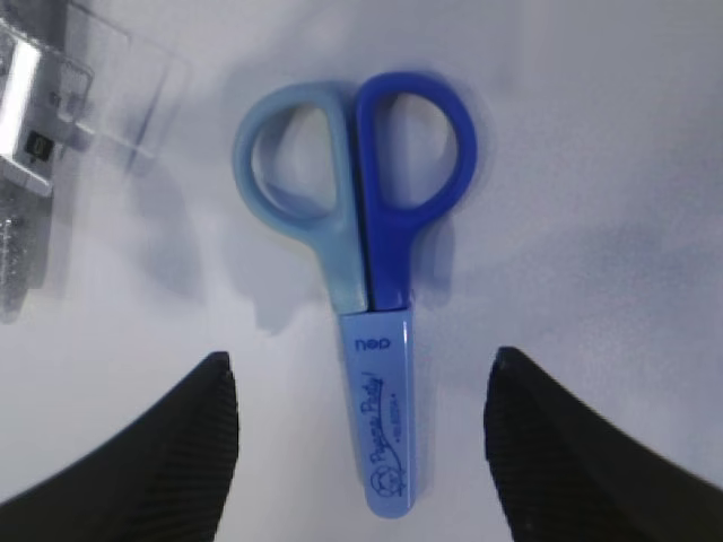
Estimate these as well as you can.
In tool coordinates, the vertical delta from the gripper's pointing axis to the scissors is 20 mm up.
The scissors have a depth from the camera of 131 mm.
